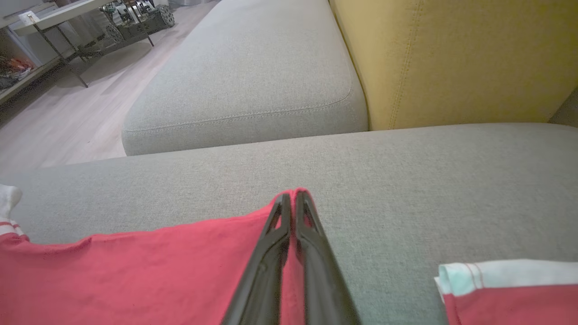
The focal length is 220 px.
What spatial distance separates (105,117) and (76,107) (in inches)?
15.85

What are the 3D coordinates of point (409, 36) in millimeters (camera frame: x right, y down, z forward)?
(147, -153, 268)

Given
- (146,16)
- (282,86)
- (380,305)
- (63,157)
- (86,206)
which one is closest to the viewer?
(380,305)

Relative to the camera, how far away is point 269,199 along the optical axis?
0.237 metres

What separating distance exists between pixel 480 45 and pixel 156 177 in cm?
43.8

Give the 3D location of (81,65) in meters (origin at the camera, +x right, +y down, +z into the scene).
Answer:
(-1.983, -0.928, 2.051)

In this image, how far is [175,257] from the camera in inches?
8.00

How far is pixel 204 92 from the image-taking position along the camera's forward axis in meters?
0.476

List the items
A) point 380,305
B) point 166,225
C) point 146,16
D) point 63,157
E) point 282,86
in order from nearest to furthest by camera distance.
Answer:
1. point 380,305
2. point 166,225
3. point 282,86
4. point 63,157
5. point 146,16

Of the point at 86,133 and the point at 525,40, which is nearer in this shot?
the point at 525,40

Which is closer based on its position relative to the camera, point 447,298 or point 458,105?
point 447,298

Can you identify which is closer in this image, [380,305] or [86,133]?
[380,305]

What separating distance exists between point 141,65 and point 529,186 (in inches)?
86.00

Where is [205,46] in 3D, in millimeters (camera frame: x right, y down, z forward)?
(-246, -340, 649)

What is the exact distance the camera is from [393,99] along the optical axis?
33.7cm

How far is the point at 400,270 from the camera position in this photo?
17.2cm

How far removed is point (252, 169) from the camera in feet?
0.900

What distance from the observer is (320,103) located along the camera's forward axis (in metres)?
0.414

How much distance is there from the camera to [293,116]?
421mm

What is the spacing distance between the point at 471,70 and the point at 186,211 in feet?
1.281

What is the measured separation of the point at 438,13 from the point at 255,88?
0.315 meters

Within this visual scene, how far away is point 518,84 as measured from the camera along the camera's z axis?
0.287 metres

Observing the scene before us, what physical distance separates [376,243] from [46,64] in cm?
272.8
